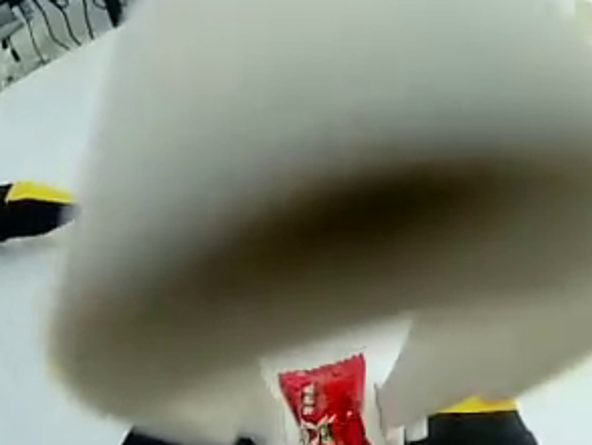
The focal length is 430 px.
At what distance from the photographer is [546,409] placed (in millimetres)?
121

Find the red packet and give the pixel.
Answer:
(328, 417)

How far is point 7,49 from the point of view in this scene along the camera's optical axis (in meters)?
3.09

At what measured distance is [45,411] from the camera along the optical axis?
15.4 cm

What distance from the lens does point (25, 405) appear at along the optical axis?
157 mm

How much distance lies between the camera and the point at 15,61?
3.00 metres

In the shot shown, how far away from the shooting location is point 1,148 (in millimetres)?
350

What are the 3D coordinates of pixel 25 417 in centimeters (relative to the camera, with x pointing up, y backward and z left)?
(-9.3, -15.2, 12.4)

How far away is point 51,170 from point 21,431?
0.694ft

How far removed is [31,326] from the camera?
190 mm

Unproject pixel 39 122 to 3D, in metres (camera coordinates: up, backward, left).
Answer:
(0.094, -0.371, 0.264)

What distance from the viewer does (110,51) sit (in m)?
0.48
